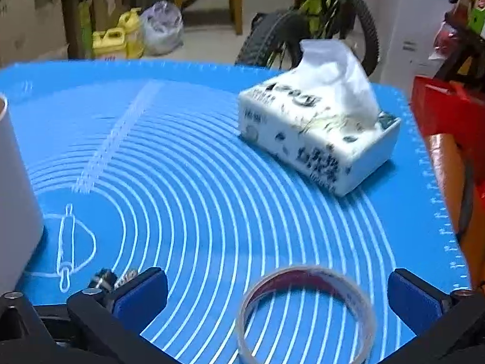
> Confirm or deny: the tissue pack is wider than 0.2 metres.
no
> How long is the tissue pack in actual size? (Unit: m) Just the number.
0.149
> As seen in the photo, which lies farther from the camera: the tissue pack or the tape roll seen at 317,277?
tissue pack
